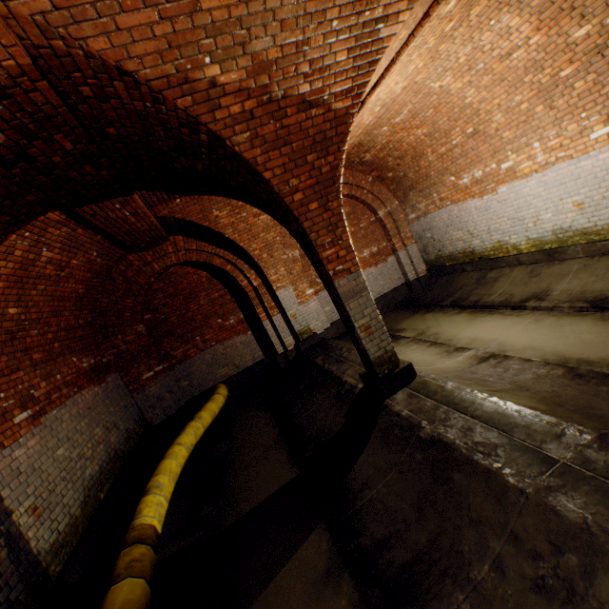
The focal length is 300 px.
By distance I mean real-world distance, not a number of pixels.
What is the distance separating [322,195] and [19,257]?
4214 millimetres

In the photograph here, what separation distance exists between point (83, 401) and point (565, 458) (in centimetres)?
707

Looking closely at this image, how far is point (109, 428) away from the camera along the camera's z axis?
616 cm

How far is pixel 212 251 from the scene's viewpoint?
8.37m

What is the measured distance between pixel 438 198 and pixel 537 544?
809cm

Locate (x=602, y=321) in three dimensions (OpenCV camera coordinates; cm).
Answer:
(446, 25, 455)

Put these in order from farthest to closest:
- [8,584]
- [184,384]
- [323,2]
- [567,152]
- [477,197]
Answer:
1. [184,384]
2. [477,197]
3. [567,152]
4. [8,584]
5. [323,2]

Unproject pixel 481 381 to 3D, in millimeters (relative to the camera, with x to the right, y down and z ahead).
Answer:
(2381, 1028, 4086)

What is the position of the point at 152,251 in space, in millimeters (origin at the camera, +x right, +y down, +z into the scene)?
(-3964, -1379, 7953)

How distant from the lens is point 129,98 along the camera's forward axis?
272cm

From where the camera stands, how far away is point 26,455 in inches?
155

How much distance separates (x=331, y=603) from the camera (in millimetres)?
2627

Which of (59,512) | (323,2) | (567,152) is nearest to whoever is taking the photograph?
(323,2)

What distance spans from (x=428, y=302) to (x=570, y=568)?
24.1 ft

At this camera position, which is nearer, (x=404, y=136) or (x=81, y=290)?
(x=81, y=290)

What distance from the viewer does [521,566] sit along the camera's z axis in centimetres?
205

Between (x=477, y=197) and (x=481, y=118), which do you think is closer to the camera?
(x=481, y=118)

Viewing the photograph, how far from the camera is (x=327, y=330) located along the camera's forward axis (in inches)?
362

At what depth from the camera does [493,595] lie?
6.71ft

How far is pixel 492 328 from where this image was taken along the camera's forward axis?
231 inches

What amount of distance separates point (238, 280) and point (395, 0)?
6733 mm

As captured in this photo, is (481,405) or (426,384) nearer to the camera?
(481,405)

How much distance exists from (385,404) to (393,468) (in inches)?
36.0
